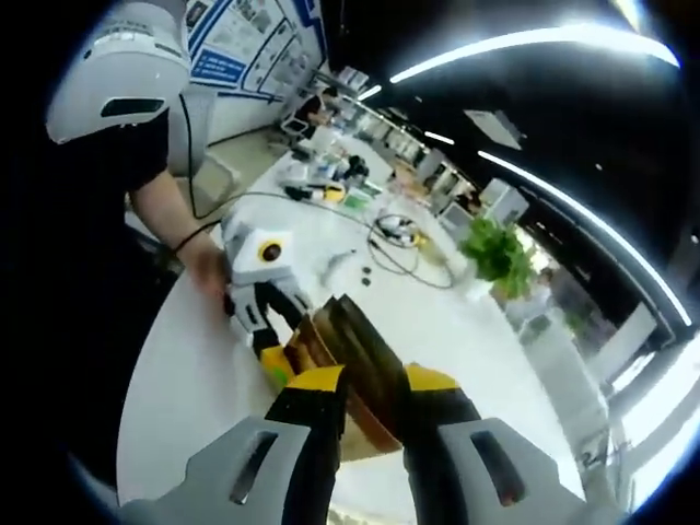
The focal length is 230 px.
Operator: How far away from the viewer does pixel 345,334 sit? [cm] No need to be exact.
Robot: 16 cm.
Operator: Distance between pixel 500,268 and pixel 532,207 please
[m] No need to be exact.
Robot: 5.18 m.
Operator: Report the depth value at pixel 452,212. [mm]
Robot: 3274 mm.
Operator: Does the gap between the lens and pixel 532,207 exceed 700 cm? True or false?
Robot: False.
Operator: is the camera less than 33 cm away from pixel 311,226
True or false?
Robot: False.
